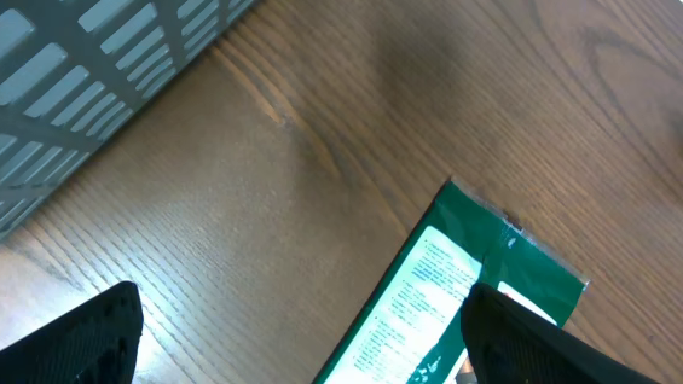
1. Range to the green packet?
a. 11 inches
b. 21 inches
a. 11 inches
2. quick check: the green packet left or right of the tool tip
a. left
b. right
b. right
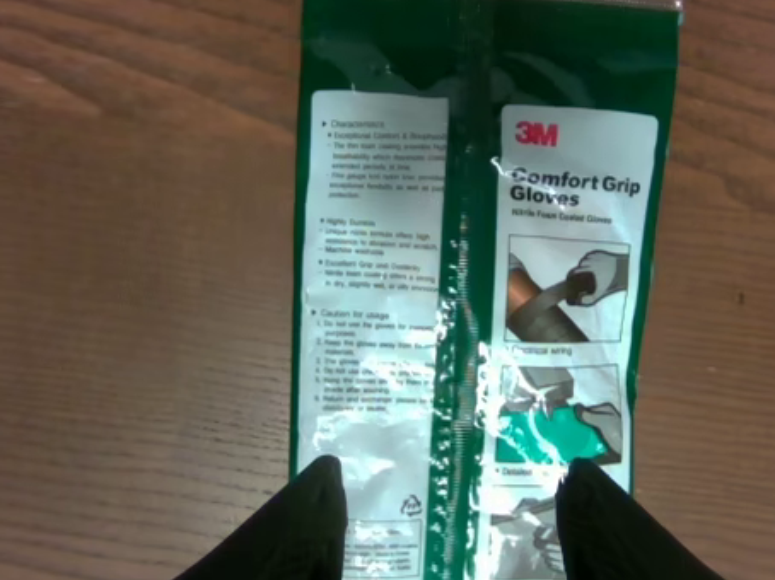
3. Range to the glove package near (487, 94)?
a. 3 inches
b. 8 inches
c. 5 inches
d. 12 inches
b. 8 inches
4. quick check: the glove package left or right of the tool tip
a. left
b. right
b. right
